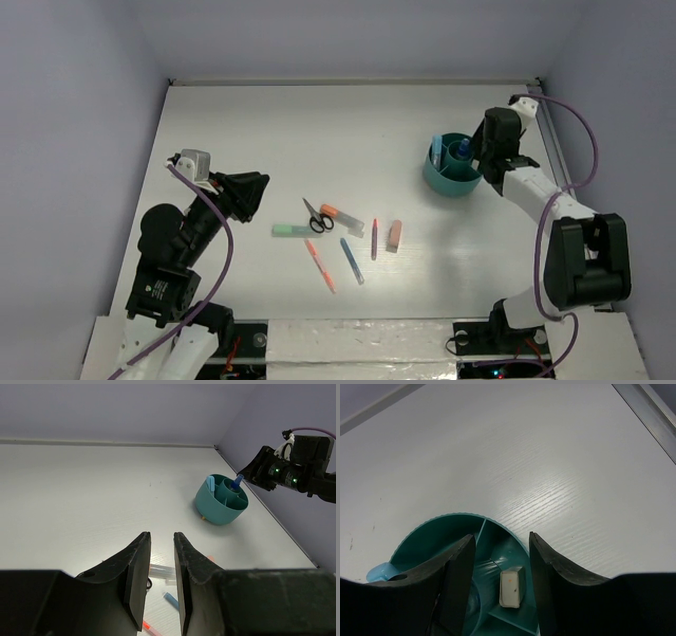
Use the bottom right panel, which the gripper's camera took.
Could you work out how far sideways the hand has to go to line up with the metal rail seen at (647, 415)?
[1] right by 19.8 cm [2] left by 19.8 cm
[1] right by 19.8 cm
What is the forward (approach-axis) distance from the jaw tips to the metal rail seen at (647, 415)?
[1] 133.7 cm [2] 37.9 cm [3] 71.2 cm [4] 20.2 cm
[4] 20.2 cm
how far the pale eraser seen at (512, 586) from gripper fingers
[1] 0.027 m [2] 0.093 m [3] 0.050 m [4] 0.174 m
[3] 0.050 m
